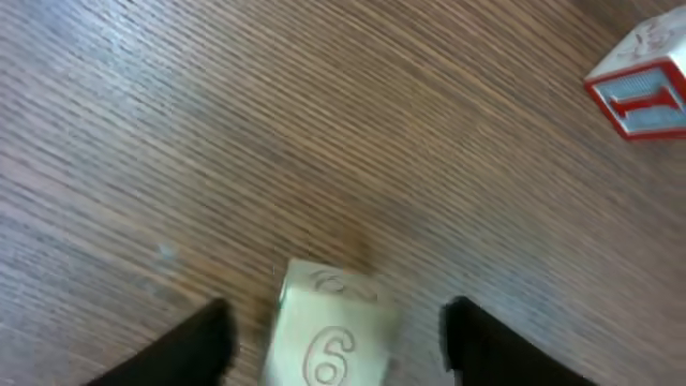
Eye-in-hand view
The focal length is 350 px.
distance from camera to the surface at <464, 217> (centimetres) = 12.3
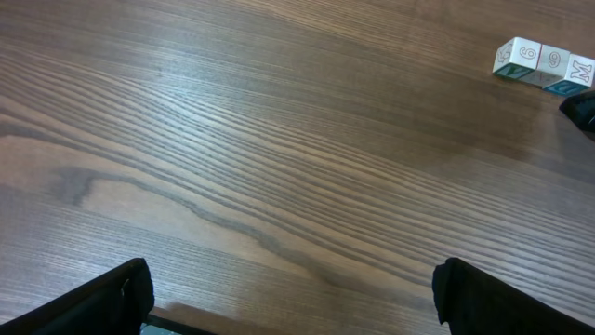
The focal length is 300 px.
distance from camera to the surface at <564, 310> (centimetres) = 31.9
